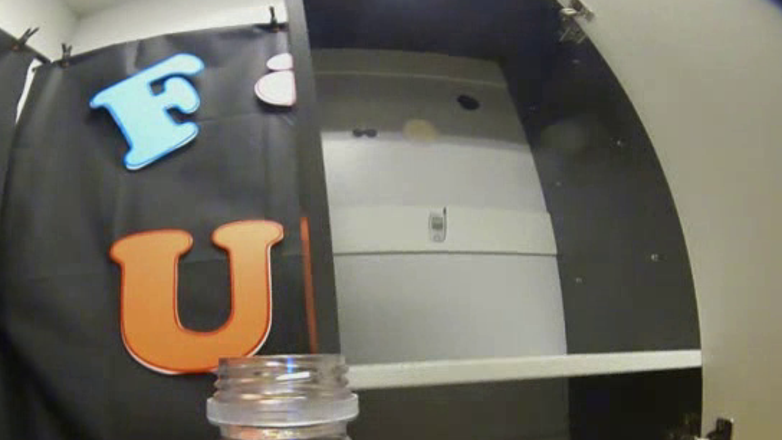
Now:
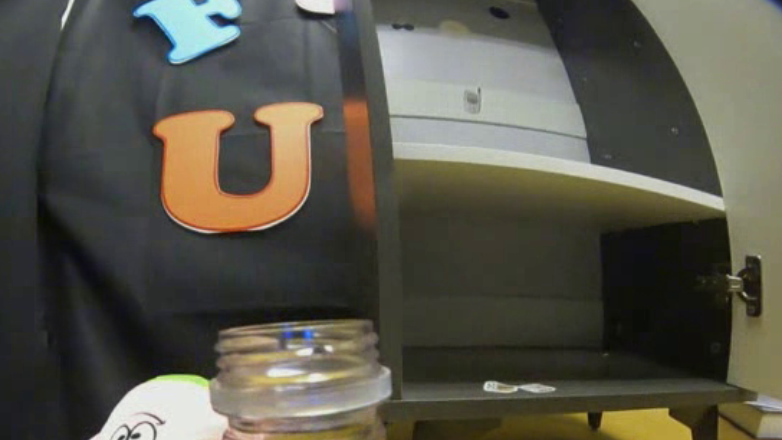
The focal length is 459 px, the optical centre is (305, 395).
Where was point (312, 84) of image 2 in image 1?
[271, 196]
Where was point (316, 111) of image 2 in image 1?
[276, 231]
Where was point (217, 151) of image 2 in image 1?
[176, 279]
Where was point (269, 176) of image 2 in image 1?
[229, 309]
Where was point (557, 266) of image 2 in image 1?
[522, 408]
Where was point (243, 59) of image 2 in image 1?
[201, 165]
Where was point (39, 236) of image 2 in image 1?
[1, 369]
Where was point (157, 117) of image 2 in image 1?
[114, 236]
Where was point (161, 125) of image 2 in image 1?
[118, 247]
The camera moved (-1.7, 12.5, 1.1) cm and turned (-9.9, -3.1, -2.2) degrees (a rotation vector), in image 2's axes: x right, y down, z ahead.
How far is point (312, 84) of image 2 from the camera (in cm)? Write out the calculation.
Same point in image 1: (271, 196)
Lens distortion: too large to triangulate
Estimated depth ~ 64.6 cm
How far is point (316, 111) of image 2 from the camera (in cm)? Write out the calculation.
Same point in image 1: (276, 231)
Lens distortion: too large to triangulate
Estimated depth ~ 64.6 cm
